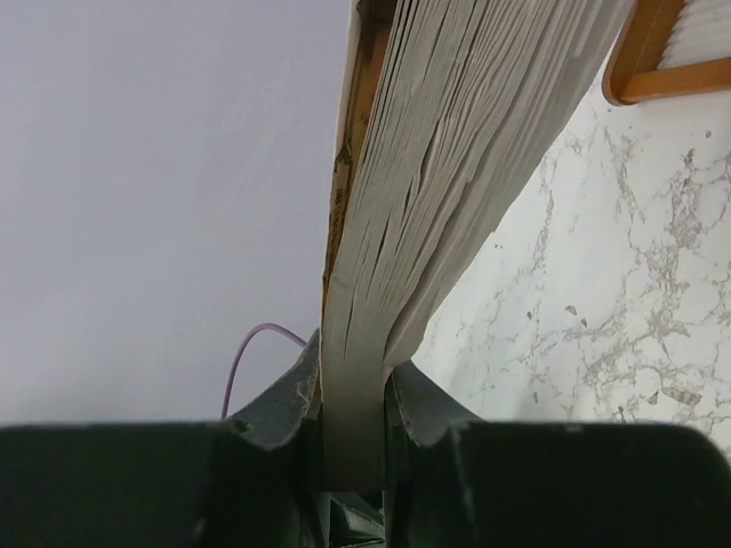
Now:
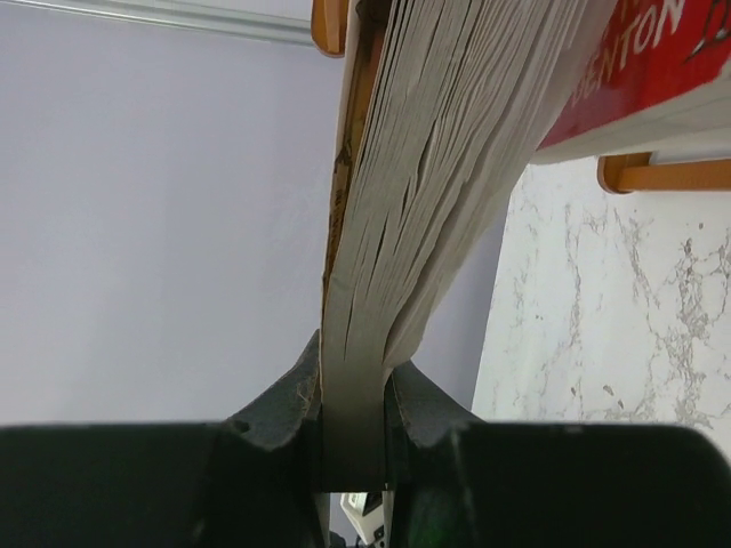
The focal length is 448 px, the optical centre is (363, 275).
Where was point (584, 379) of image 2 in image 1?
[544, 302]
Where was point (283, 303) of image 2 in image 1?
[221, 207]
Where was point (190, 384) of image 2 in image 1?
[99, 286]
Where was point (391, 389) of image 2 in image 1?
on the gripper
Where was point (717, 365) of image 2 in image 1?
[705, 273]
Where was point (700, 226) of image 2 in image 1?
[708, 135]
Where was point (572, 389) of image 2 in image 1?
[529, 314]
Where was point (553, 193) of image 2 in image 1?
hidden
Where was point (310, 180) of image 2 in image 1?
[269, 72]
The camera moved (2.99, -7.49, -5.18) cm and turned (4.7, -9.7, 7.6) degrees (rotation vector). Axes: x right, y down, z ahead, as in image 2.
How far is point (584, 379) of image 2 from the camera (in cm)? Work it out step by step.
Same point in image 1: (544, 302)
Lens distortion: small
With the camera's turn undone = (544, 302) rotated by (-4.7, 9.7, -7.6) degrees = (646, 311)
Disparity in y = 311 - 379 = -68 px
Pixels from centre = 311 - 275 = 36 px
Depth = (focal length * move down - pixels from centre * move ahead) / disparity = (448 * (-7.49) - 36 * (-5.18)) / (-68) = (-3355.52 - (-186.48)) / (-68) = -3169.04 / (-68) = 46.6 cm
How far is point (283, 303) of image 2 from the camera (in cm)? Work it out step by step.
Same point in image 1: (221, 207)
Lens distortion: small
With the camera's turn undone = (221, 207) rotated by (-4.7, 9.7, -7.6) degrees = (297, 260)
Disparity in y = 260 - 303 = -43 px
Pixels from centre = 260 - 275 = -15 px
Depth = (focal length * move down - pixels from centre * move ahead) / disparity = (448 * (-7.49) - (-15) * (-5.18)) / (-43) = (-3355.52 - 77.7) / (-43) = -3433.22 / (-43) = 79.8 cm
